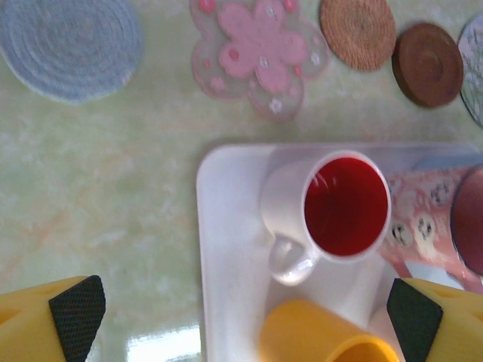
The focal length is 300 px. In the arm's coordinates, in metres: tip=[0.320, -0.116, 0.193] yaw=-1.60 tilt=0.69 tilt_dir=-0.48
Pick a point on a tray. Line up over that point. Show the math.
Tray: at (240, 292)
Going straight down, the gripper lands at: (177, 232)
Gap right in the picture ≈ 0.060 m
Gap up in the picture ≈ -0.056 m
Picture right, in the arm's axes = (cos(yaw), sin(yaw)) = (cos(-1.60), sin(-1.60)) = (-0.029, -1.000)
Picture up, in the arm's axes = (-sin(yaw), cos(yaw)) = (1.000, -0.029)
Move = gap right × picture right + gap up × picture up = 0.060 × (-0.029, -1.000) + (-0.056) × (1.000, -0.029) = (-0.058, -0.058) m
Target = tip + move = (0.320, -0.116) + (-0.058, -0.058) = (0.262, -0.174) m
Distance to move = √((-0.058)² + (-0.058)²) = 0.082 m
Lined up before the move (within 0.02 m)? 0.082 ≥ 0.02, so no
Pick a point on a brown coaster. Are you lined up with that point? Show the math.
Brown coaster: at (358, 26)
Going straight down, the gripper lands at: (177, 232)
Gap right in the picture ≈ 0.195 m
Gap up in the picture ≈ 0.232 m
Picture right, in the arm's axes = (cos(yaw), sin(yaw)) = (cos(-1.60), sin(-1.60)) = (-0.029, -1.000)
Picture up, in the arm's axes = (-sin(yaw), cos(yaw)) = (1.000, -0.029)
Move = gap right × picture right + gap up × picture up = 0.195 × (-0.029, -1.000) + 0.232 × (1.000, -0.029) = (0.226, -0.202) m
Target = tip + move = (0.320, -0.116) + (0.226, -0.202) = (0.546, -0.318) m
Distance to move = √(0.226² + (-0.202)²) = 0.303 m
Lined up (within 0.02 m)? 0.303 ≥ 0.02, so no
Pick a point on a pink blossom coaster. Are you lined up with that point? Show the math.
Pink blossom coaster: at (257, 52)
Going straight down, the gripper lands at: (177, 232)
Gap right in the picture ≈ 0.073 m
Gap up in the picture ≈ 0.178 m
Picture right, in the arm's axes = (cos(yaw), sin(yaw)) = (cos(-1.60), sin(-1.60)) = (-0.029, -1.000)
Picture up, in the arm's axes = (-sin(yaw), cos(yaw)) = (1.000, -0.029)
Move = gap right × picture right + gap up × picture up = 0.073 × (-0.029, -1.000) + 0.178 × (1.000, -0.029) = (0.176, -0.078) m
Target = tip + move = (0.320, -0.116) + (0.176, -0.078) = (0.496, -0.194) m
Distance to move = √(0.176² + (-0.078)²) = 0.193 m
Lined up (within 0.02 m)? 0.193 ≥ 0.02, so no
